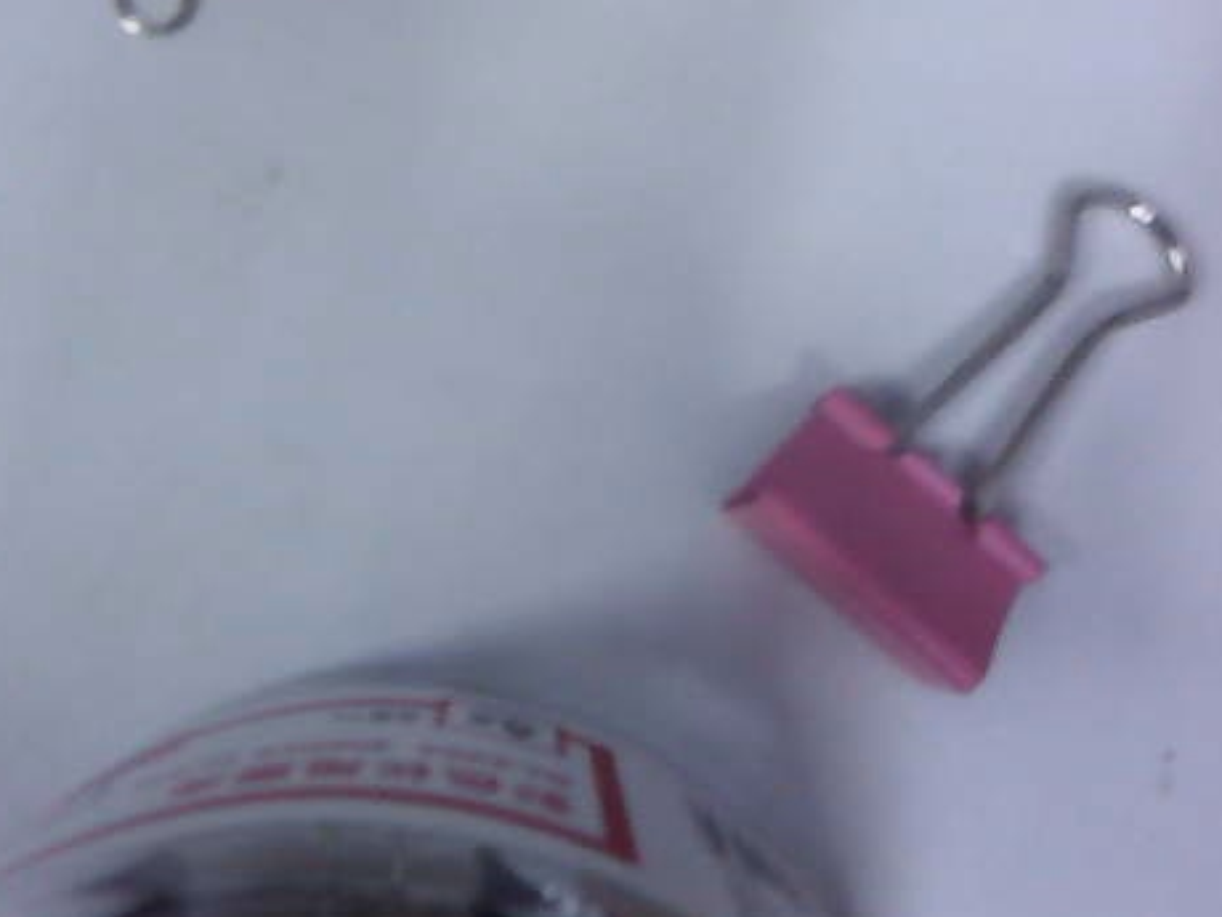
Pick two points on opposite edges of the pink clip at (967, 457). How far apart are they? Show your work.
Physical size ≈ 4.8 cm
Opposite edges: (841, 606), (1167, 224)
Size in the image = sqrt((1167 - 841)^2 + (606 - 224)^2) = 502 px
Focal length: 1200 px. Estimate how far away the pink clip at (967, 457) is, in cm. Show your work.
Distance from the camera = focal length * physical size / size in the image = 1200 * 4.8 / 502 = 11.5 cm
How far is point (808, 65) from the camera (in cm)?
12.0
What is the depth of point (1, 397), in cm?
12.5
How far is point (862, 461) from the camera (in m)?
0.114
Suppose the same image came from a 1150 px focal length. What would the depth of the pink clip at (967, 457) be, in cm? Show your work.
Distance from the camera = focal length * physical size / size in the image = 1150 * 4.8 / 502 = 11.0 cm
